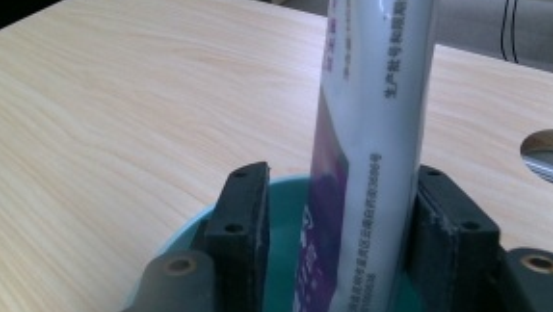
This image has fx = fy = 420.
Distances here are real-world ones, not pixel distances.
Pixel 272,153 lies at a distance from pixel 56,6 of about 39.6 cm.
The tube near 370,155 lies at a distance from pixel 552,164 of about 25.4 cm.
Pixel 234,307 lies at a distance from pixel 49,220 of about 23.2 cm.
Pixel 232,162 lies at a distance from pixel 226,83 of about 9.5 cm.
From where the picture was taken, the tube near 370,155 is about 6.8 cm away.
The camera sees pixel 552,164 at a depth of 26.2 cm.
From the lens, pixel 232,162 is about 28.1 cm away.
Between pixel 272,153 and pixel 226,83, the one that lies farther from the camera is pixel 226,83.
